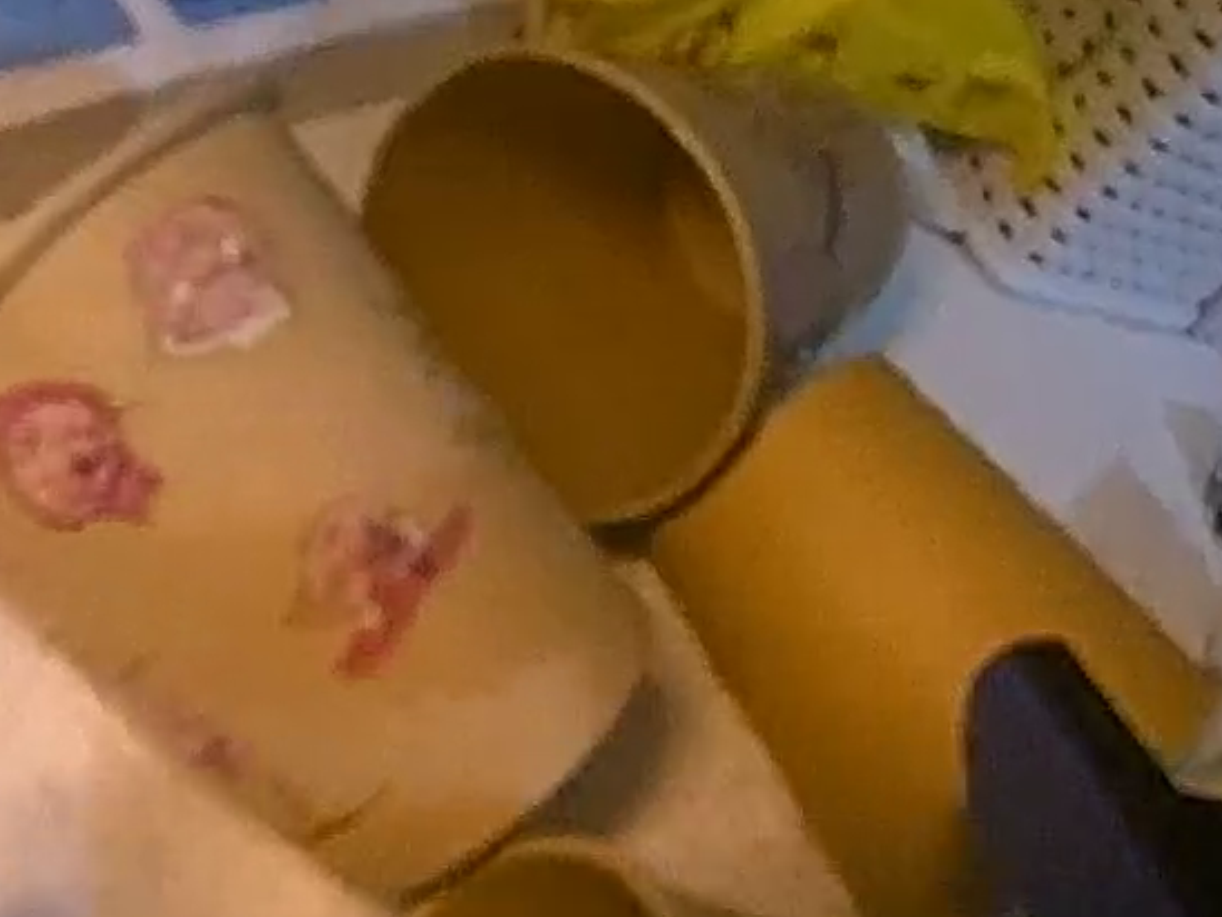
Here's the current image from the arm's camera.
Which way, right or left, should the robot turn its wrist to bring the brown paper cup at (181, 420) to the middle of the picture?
left
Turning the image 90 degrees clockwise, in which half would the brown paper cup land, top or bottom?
top
